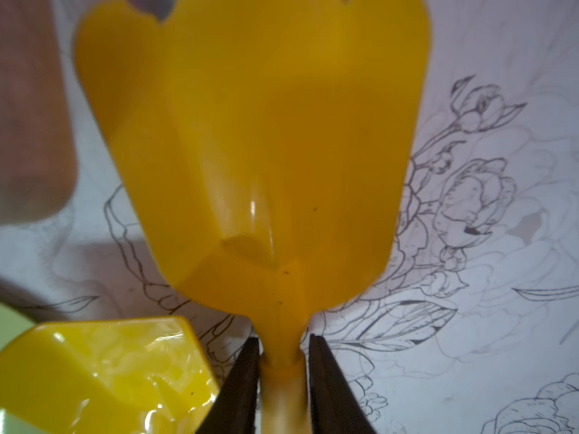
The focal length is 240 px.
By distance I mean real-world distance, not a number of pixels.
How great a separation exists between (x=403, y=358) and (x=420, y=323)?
20mm

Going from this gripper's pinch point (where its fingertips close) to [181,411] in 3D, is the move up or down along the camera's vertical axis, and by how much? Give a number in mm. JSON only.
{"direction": "down", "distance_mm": 30}

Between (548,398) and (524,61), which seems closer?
(524,61)

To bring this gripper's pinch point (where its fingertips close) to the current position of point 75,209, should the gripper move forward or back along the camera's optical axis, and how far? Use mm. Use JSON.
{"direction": "back", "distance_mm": 17}

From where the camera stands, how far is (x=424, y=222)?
0.296 ft

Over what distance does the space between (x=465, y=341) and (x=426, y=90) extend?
0.106 meters

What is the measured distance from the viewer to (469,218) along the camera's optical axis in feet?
0.299

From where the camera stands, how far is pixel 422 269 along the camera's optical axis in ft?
0.322

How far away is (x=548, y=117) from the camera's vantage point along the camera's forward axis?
80mm

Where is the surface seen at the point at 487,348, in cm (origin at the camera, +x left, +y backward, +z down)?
(-9.3, -11.7, 5.8)

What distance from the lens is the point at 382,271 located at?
0.317 feet

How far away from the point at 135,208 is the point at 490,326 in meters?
0.153

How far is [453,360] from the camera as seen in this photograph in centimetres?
11.8

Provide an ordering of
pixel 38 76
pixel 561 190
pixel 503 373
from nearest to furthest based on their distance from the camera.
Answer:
pixel 38 76 → pixel 561 190 → pixel 503 373

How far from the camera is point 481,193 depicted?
0.288 ft

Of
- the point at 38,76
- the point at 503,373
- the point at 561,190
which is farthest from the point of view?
the point at 503,373

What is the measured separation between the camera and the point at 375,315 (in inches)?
4.12

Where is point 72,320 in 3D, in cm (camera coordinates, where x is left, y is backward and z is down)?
(8.5, -9.4, 3.8)

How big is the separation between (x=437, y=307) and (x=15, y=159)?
15.8 centimetres

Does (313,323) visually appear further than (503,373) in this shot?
No

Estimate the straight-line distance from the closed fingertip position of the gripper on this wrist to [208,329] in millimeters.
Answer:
33

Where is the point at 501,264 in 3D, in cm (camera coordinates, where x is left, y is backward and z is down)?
(-8.5, -10.0, 1.8)

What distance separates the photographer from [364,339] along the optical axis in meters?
0.109

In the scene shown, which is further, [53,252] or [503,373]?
[503,373]

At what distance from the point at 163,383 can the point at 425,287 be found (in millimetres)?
112

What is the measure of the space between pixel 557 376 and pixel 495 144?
12.9 cm

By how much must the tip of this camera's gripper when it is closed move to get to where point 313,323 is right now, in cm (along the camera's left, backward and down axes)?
(-1.1, -0.8, -0.7)
